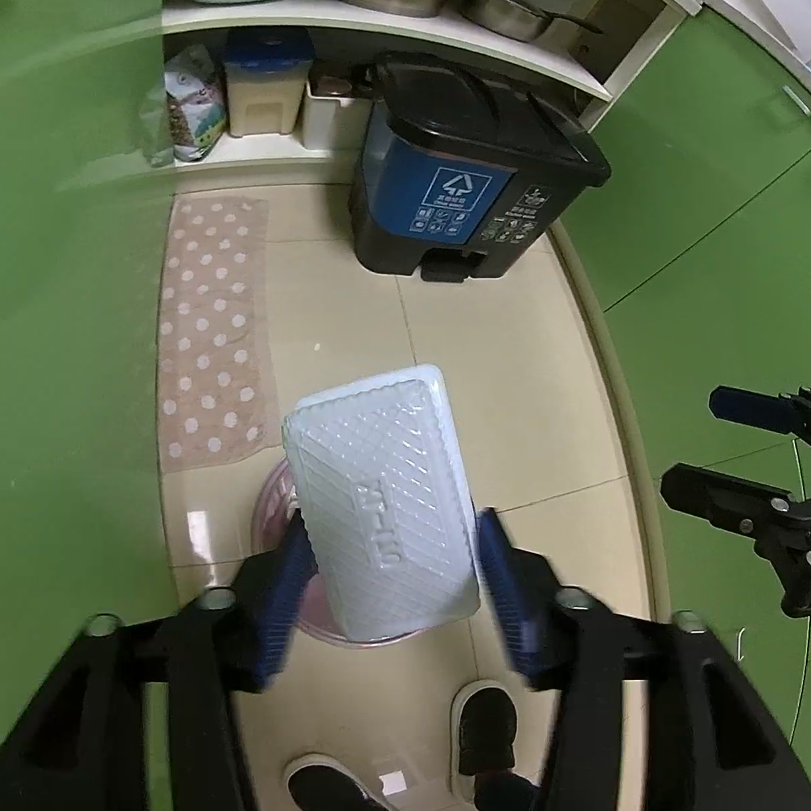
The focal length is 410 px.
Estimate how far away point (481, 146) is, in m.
0.46
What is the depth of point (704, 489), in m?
0.11
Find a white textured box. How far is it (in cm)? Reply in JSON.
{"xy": [373, 448], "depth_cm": 9.9}
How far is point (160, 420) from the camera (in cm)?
59.4
